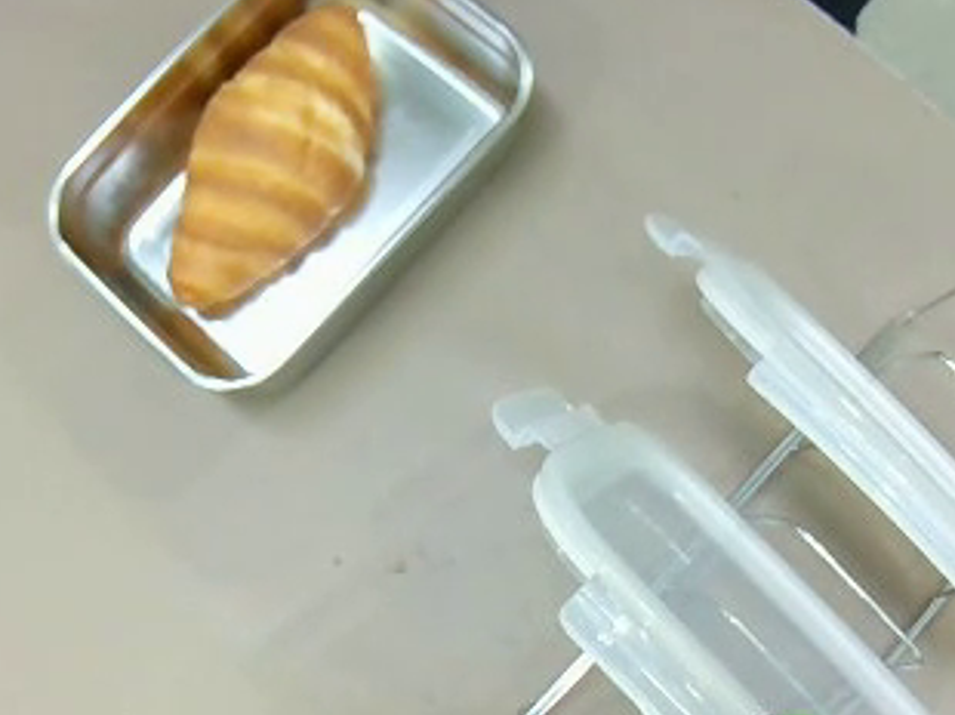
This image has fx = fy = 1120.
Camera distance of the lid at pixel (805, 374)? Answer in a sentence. In camera coordinates, the lid at pixel (805, 374) has a depth of 280 mm.
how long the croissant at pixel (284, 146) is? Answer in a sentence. Taking its longest dimension, the croissant at pixel (284, 146) measures about 120 mm.
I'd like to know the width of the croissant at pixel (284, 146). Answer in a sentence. To fit around the croissant at pixel (284, 146), the fingers should spread 73 mm.
